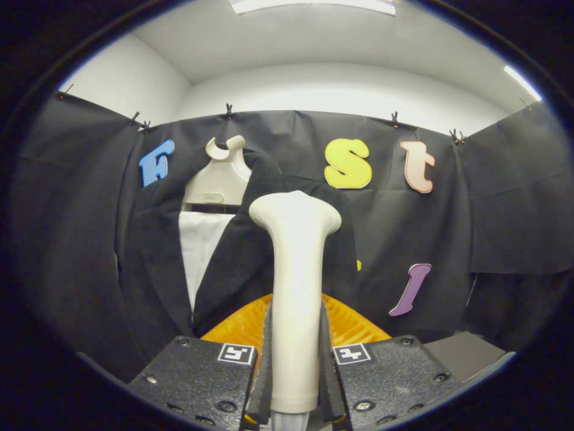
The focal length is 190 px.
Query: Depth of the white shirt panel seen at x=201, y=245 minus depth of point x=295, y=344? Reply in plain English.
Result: Roughly 15.8 centimetres farther from the camera.
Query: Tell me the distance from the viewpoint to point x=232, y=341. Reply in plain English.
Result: Roughly 7.4 centimetres from the viewpoint.
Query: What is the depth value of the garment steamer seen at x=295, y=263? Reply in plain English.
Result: I'd say 12.2 centimetres.
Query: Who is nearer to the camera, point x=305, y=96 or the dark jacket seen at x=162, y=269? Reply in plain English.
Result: The dark jacket seen at x=162, y=269 is nearer.
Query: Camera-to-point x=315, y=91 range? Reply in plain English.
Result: About 91.5 centimetres.
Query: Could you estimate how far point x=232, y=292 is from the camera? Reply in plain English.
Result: I'd say 21.6 centimetres.
